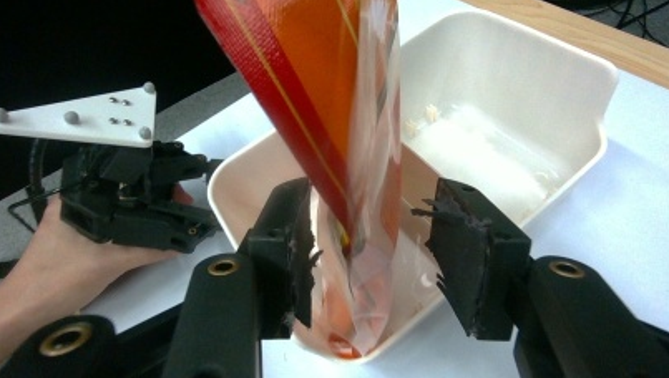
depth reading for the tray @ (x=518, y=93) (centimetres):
27.2
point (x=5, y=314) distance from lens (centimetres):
24.2
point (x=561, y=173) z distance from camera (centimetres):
27.1
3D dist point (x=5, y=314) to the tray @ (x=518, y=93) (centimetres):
39.4
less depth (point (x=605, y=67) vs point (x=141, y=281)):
point (x=605, y=67)
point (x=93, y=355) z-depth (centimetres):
5.3
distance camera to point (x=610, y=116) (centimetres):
30.0
